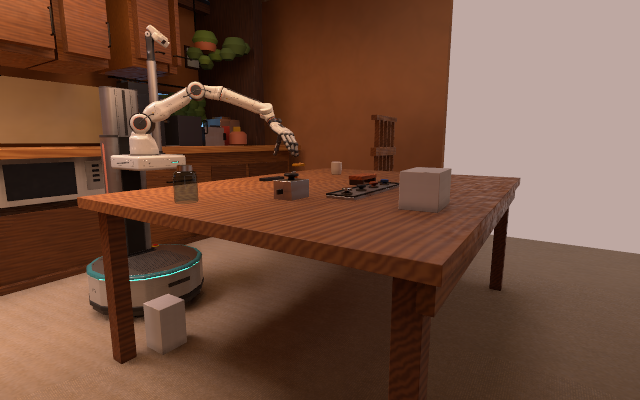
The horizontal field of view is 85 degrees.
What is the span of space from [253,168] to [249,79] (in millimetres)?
1062

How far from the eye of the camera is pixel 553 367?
4.999 feet

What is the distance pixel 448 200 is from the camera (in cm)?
129.3

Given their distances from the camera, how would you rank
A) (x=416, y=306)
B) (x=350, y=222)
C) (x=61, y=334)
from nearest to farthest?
(x=416, y=306)
(x=350, y=222)
(x=61, y=334)

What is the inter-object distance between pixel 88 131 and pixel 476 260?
369.6 centimetres

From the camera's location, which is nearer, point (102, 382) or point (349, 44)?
point (102, 382)

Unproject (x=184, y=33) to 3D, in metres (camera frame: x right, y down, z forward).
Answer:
(-1.693, -2.080, 4.381)

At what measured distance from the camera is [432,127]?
12.269 ft

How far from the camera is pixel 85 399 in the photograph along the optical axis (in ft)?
4.373

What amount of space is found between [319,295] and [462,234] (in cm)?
150.3

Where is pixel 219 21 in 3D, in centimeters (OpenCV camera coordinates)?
(-122.3, -217.1, 426.6)

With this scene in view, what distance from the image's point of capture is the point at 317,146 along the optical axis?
179.91 inches

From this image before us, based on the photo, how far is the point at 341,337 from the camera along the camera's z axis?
175.6cm

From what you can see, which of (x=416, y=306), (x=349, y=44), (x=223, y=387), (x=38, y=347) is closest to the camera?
(x=416, y=306)

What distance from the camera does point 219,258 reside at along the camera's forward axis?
9.644 feet

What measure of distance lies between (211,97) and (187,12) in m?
3.101

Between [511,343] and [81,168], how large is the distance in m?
3.031

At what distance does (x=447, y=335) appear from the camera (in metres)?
1.775

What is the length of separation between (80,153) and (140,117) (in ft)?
2.849

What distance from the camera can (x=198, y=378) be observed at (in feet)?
4.762

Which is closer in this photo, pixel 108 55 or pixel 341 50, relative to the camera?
pixel 108 55

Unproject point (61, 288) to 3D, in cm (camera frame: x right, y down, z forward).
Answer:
(-172.3, 59.0, 233.8)

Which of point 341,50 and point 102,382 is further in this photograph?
point 341,50
